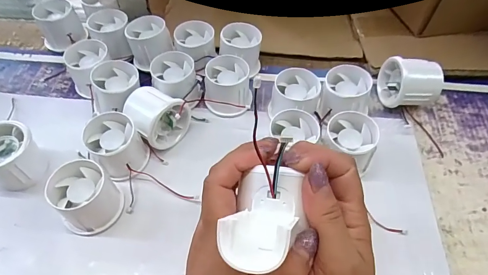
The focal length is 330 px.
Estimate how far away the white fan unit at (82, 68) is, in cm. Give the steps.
Edges: (101, 41), (76, 92)
Real size ≈ 7.0 cm
Apparent size = √((101 - 76)² + (92 - 41)²) = 57 px
Depth = focal length × real size / apparent size = 330 × 7.0 / 57 = 40.5 cm
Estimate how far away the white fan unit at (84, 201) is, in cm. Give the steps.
Edges: (59, 167), (109, 227)
Real size ≈ 7.4 cm
Apparent size = √((109 - 59)² + (227 - 167)²) = 78 px
Depth = focal length × real size / apparent size = 330 × 7.4 / 78 = 31.3 cm
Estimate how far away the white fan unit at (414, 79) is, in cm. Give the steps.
Edges: (377, 82), (444, 82)
Real size ≈ 7.9 cm
Apparent size = 444 - 377 = 67 px
Depth = focal length × real size / apparent size = 330 × 7.9 / 67 = 38.9 cm
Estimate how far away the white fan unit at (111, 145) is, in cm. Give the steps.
Edges: (91, 119), (128, 178)
Real size ≈ 7.2 cm
Apparent size = √((128 - 91)² + (178 - 119)²) = 70 px
Depth = focal length × real size / apparent size = 330 × 7.2 / 70 = 33.9 cm
